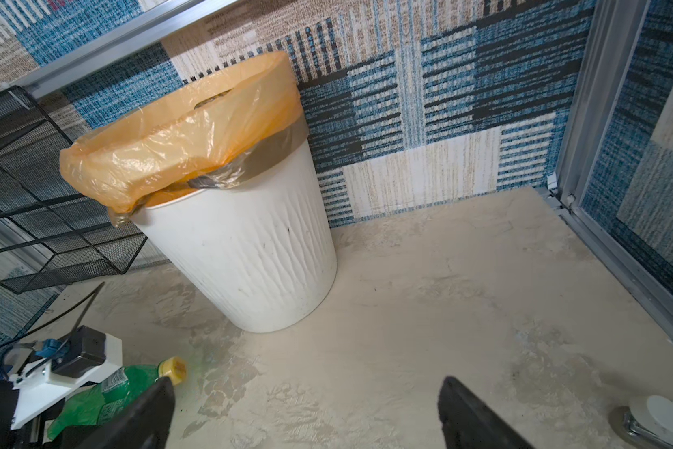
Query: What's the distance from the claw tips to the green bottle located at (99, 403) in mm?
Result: Around 376 mm
